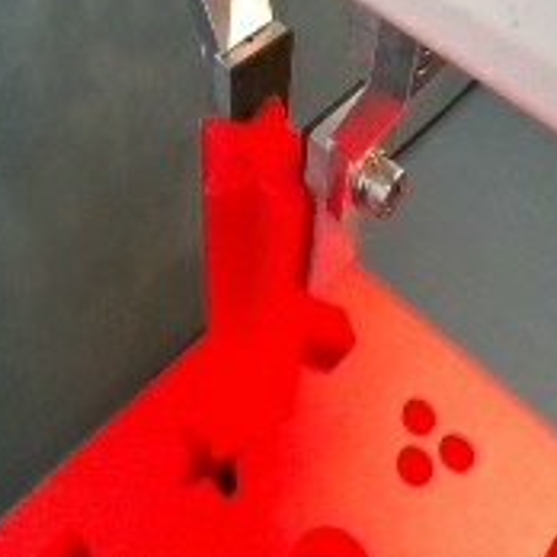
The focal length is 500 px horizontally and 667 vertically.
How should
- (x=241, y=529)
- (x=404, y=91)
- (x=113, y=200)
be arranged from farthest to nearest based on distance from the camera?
(x=113, y=200) > (x=241, y=529) > (x=404, y=91)

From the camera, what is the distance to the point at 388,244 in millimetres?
371

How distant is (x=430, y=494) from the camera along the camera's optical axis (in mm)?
212

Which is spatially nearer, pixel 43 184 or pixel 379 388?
pixel 379 388

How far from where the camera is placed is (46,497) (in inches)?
8.08

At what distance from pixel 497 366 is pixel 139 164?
0.24 metres

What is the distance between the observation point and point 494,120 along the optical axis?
1.517ft

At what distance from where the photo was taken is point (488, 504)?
0.690 feet

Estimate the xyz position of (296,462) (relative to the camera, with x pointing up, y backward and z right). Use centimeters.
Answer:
(-6.1, -21.8, 0.8)

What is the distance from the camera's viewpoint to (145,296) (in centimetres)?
29.5

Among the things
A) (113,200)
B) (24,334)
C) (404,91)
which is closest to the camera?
(404,91)

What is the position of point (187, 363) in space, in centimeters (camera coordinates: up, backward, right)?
(-3.2, -24.6, -4.5)

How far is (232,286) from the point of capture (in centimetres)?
14.1

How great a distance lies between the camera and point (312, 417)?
0.23m

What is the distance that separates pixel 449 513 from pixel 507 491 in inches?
1.08

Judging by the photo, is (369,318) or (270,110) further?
(369,318)

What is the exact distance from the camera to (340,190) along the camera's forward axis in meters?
0.11

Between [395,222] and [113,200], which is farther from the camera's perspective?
[395,222]

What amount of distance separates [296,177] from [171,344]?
0.20 m

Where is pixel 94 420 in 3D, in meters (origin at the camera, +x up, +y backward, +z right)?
(-0.060, -0.274, -0.104)

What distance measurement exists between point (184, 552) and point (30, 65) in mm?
205

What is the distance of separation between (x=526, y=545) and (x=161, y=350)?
0.666 ft

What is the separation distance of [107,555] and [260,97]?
148 millimetres
